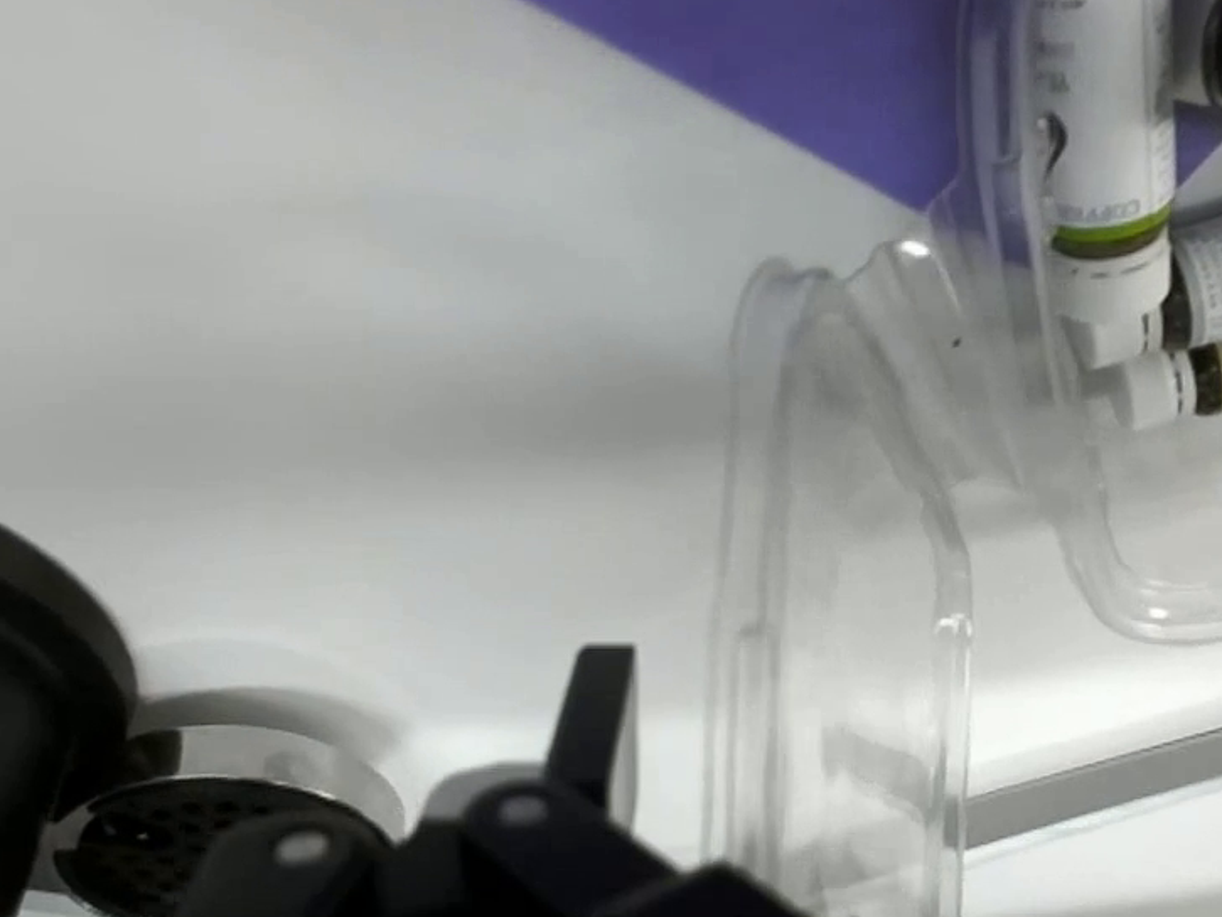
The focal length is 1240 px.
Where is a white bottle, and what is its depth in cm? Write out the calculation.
Location: (1103, 85)
Edge pixels: (1054, 135), (1173, 132)
Span in the image = √((1173 - 1054)² + (135 - 132)²) = 119 px
Real span ≈ 2.1 cm
Distance from the camera = focal length · real span / span in the image = 1240 · 2.1 / 119 = 21.9 cm
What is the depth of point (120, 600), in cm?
31.0
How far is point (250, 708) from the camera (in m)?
0.35
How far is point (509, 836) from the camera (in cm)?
11.1
